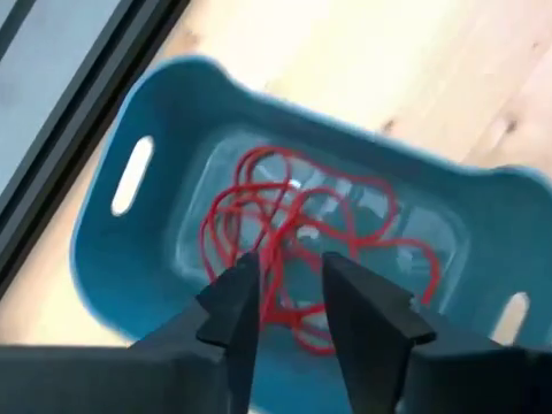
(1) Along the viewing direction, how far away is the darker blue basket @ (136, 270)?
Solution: It's roughly 16 cm from the lens.
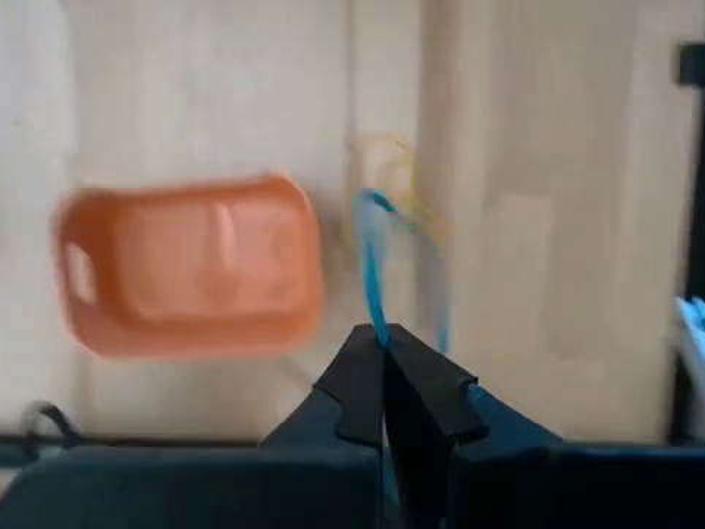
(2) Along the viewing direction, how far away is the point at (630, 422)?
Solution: It's roughly 35 cm from the lens.
